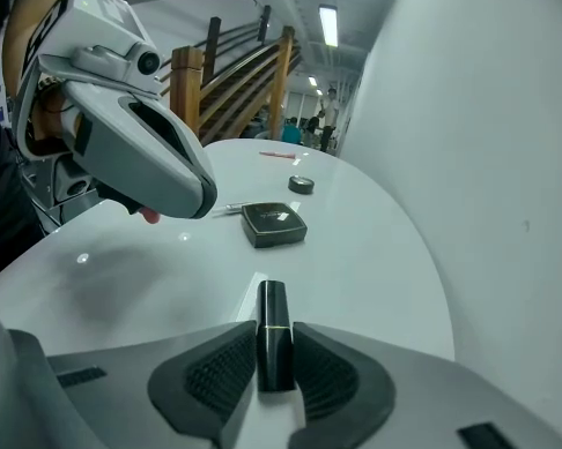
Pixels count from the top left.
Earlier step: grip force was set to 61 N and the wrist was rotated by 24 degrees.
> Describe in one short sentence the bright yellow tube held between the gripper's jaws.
The tube between the jaws is black, not bright yellow.
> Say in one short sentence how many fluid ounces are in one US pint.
One US pint contains 16 US fluid ounces.
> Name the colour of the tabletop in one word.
White
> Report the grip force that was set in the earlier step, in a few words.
It was 61 N.
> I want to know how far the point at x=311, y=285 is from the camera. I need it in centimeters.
15.5 cm
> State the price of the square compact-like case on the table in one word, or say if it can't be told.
Unknown
